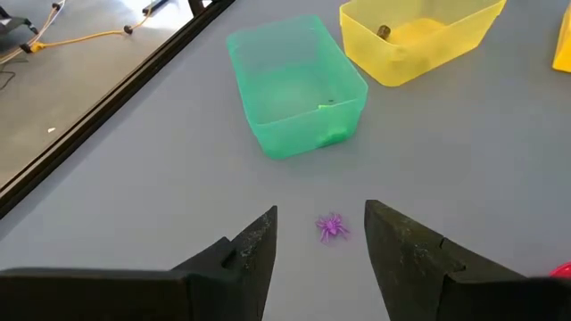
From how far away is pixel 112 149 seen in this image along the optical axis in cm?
37.5

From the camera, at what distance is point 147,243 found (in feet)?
0.955

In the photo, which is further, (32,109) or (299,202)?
(32,109)

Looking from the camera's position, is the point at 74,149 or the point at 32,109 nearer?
the point at 74,149

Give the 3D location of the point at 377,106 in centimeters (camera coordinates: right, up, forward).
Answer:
(11.4, 7.2, 36.6)

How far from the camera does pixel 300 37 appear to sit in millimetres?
402

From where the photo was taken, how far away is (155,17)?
241.2cm

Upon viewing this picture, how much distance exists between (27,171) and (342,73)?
398 mm

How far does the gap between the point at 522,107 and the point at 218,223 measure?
0.375 metres

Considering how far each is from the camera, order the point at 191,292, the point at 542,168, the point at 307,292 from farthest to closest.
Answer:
the point at 542,168 > the point at 307,292 > the point at 191,292

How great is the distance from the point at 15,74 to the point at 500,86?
2.997 m

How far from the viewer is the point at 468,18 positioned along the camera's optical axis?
341 mm

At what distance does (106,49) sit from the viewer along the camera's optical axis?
220.3cm

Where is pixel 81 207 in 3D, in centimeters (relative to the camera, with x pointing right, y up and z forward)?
(-23.6, -5.0, 32.6)

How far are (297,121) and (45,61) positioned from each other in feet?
9.254

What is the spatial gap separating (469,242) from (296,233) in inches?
6.18

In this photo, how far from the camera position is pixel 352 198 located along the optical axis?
296 mm

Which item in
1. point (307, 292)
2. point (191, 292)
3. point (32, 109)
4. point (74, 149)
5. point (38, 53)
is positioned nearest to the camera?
point (191, 292)

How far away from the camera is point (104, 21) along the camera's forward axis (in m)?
2.478

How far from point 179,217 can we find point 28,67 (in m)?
2.784

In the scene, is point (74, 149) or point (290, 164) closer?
point (290, 164)

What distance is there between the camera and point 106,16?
2.545 meters

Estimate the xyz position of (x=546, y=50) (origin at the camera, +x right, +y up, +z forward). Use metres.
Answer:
(0.352, 0.154, 0.390)
